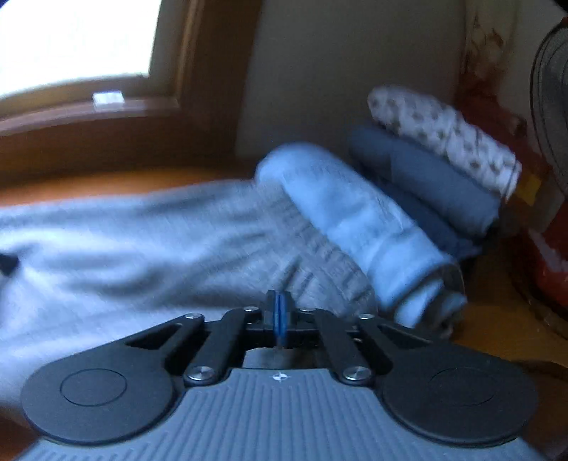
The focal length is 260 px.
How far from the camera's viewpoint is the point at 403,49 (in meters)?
0.352

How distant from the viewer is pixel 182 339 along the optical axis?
2.73 inches

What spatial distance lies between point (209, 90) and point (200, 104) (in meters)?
0.021

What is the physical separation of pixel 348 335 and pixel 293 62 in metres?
0.358

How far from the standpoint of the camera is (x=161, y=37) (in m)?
0.277

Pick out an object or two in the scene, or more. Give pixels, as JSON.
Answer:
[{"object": "light blue roll", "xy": [355, 220]}, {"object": "sweatpants", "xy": [142, 248]}]

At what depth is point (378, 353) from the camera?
6.8cm

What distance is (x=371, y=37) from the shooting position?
320mm

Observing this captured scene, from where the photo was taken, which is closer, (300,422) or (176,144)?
(300,422)

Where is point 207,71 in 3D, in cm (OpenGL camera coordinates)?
(-10.3, 21.4, -27.1)

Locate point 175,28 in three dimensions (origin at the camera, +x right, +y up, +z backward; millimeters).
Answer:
(-174, 326, -276)

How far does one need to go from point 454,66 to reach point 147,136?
63.9 cm

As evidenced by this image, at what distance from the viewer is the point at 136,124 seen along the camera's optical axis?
10.45 inches

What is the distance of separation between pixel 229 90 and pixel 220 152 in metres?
0.086

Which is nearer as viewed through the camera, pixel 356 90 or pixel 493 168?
pixel 493 168

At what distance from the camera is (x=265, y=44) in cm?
27.4

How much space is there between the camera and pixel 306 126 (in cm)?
36.8

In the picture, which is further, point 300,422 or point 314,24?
point 314,24
